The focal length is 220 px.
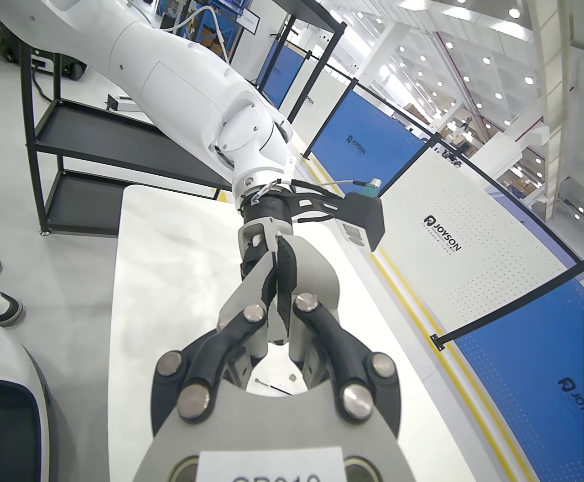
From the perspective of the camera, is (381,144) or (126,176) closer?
(126,176)

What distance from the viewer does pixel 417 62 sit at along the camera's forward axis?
4.279m

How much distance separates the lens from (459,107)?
4600 mm

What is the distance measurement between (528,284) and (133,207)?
189.3 cm

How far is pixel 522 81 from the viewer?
10.699 ft

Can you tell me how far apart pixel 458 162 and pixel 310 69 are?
1.397 m

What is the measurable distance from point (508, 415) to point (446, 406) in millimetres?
403

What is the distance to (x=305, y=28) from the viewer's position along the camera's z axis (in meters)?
3.272

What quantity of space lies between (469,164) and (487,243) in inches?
20.68

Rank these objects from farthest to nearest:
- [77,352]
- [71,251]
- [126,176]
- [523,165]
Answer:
[523,165] > [126,176] > [71,251] > [77,352]

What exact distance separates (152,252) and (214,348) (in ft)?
1.128

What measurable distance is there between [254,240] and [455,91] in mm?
6320

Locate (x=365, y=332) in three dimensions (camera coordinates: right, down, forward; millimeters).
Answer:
(176, 234, 504)

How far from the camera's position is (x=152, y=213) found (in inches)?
15.70

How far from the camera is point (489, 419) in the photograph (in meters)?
1.390

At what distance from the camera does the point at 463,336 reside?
1.413m

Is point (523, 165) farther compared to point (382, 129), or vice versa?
point (523, 165)

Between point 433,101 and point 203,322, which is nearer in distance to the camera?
point 203,322

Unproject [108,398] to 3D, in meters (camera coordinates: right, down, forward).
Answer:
(-0.190, 0.176, 0.215)

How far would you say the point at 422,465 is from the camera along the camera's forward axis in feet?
1.176

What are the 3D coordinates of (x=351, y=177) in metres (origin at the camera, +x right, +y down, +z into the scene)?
(0.524, -0.447, 1.849)

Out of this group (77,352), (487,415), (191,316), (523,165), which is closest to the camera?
(191,316)

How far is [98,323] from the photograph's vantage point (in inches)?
25.11
